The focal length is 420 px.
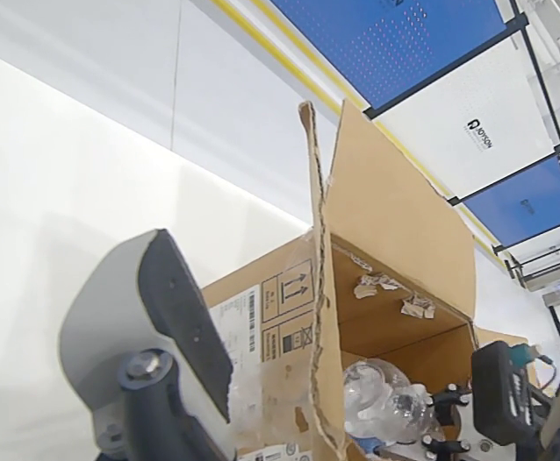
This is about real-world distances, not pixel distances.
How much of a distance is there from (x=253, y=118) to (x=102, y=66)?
593mm

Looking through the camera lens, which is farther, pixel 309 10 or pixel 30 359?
pixel 309 10

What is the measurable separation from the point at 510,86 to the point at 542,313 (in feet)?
12.931

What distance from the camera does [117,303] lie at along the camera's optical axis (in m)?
0.090

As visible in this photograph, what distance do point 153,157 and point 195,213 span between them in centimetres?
6.7

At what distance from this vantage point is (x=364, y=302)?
1.365ft

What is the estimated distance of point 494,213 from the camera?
3782 millimetres

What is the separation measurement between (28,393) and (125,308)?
25.9cm

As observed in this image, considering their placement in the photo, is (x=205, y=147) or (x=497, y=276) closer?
(x=205, y=147)

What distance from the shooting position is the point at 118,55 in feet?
4.544

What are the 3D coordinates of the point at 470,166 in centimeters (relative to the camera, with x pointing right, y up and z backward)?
(151.2, 52.9, -315.6)

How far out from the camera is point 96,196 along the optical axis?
1.278ft

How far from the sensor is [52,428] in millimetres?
295

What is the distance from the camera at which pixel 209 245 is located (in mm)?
457

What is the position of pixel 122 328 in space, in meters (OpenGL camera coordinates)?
(-0.029, -0.019, -0.087)

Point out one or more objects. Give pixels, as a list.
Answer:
- bottle [380, 402]

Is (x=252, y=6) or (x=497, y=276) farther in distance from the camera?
(x=497, y=276)

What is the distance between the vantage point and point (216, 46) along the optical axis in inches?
70.69
